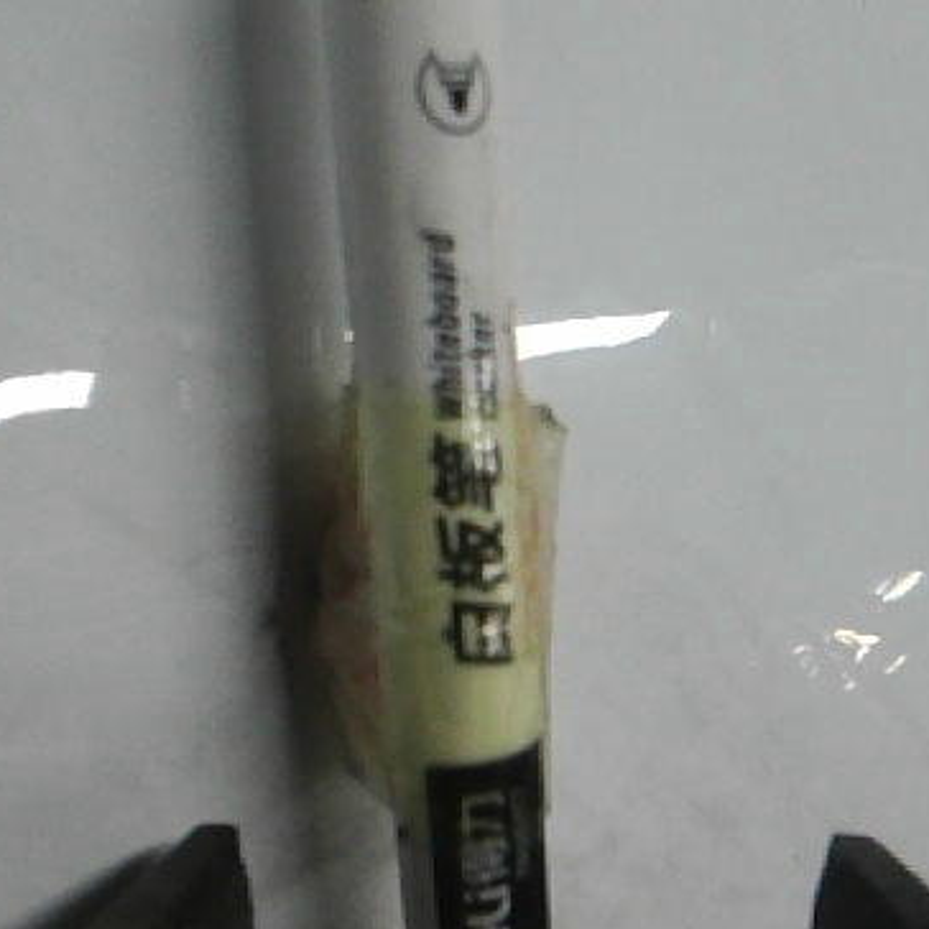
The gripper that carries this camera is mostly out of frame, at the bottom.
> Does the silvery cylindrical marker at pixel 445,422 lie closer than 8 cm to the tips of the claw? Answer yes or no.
Yes
